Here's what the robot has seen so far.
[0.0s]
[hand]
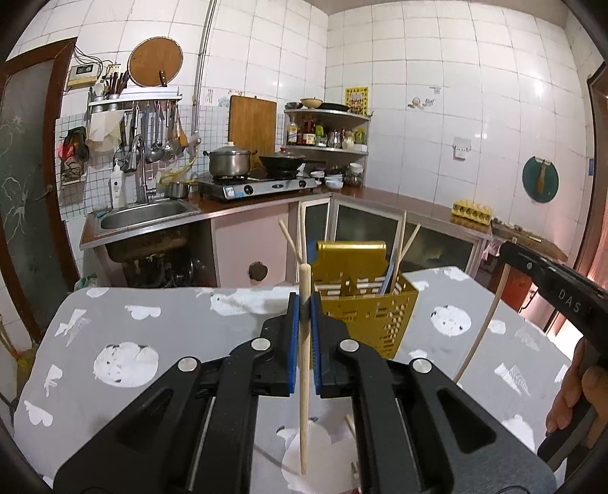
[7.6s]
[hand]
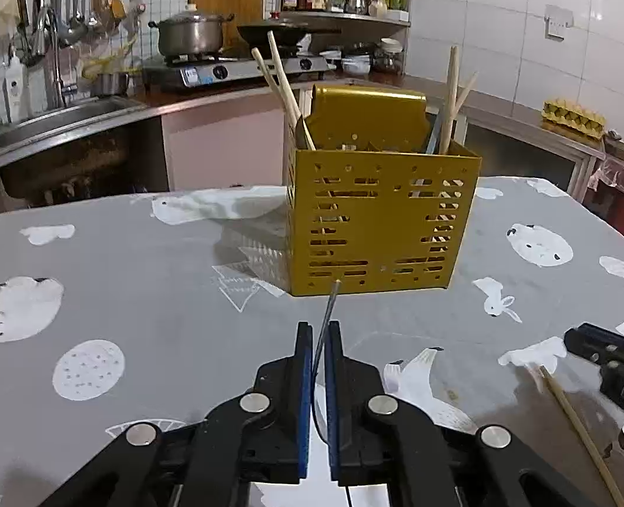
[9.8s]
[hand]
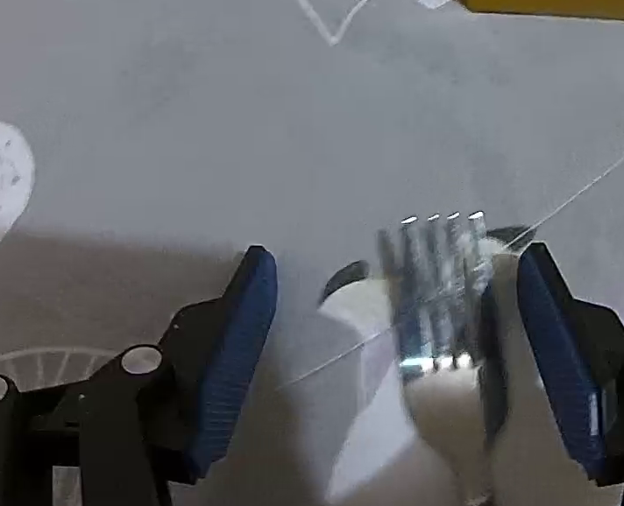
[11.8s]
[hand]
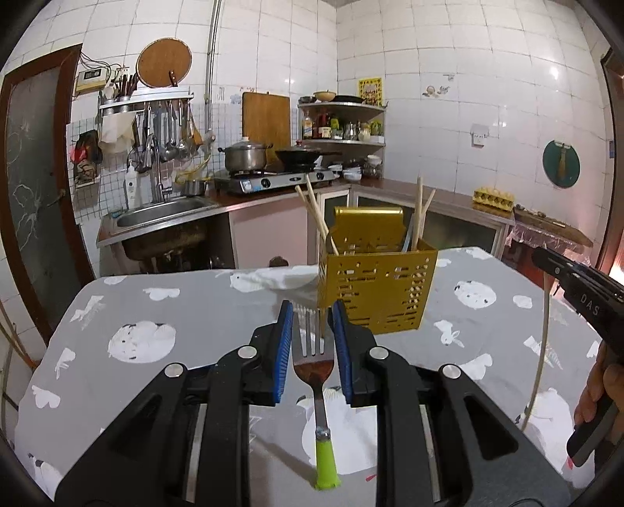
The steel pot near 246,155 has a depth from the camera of 1.21 meters.
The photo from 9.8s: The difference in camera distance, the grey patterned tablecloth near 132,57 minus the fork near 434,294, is 0.04 meters.
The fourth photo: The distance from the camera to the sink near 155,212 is 0.97 meters.
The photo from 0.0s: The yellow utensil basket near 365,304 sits 0.27 meters from the camera.
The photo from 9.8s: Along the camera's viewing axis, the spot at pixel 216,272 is 0.13 meters out.
